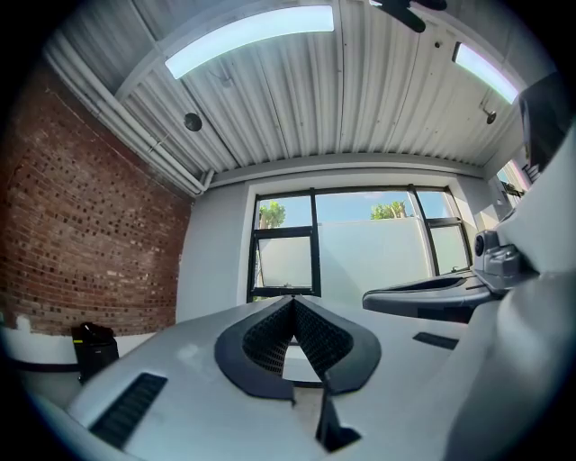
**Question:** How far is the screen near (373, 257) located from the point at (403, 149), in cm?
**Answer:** About 164.4cm

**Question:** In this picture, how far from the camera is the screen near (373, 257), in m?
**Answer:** About 1.619m

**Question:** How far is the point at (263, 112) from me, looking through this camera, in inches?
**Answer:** About 47.4in

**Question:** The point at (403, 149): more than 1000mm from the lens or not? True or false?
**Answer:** True

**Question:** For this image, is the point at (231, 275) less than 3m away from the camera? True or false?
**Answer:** True

